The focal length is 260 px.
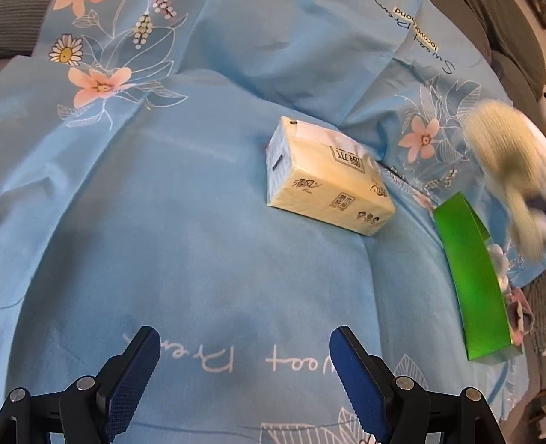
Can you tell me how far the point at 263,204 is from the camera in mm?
238

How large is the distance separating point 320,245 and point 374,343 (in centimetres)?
10.2

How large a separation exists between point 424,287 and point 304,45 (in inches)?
14.43

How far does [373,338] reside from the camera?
0.20m

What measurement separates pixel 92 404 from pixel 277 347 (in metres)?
0.13

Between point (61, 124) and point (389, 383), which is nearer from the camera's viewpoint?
point (389, 383)

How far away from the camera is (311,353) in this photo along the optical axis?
0.567 ft

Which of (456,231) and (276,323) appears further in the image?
(456,231)

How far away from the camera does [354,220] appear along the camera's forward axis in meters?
0.26

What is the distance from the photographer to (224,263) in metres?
0.18

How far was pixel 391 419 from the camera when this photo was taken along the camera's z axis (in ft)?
0.18

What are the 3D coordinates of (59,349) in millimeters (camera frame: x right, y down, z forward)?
(-117, 66, 97)

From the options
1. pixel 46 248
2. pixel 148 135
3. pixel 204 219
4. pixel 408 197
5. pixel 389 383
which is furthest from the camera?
pixel 408 197

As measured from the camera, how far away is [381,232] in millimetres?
305

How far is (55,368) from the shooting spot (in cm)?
8.9

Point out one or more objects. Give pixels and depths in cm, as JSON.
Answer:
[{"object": "sheet", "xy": [120, 222], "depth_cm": 16.4}, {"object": "green box", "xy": [470, 278], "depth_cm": 31.7}]

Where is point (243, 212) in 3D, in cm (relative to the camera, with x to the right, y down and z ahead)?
(-2.5, -0.8, 22.3)

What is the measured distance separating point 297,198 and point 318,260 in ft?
0.19
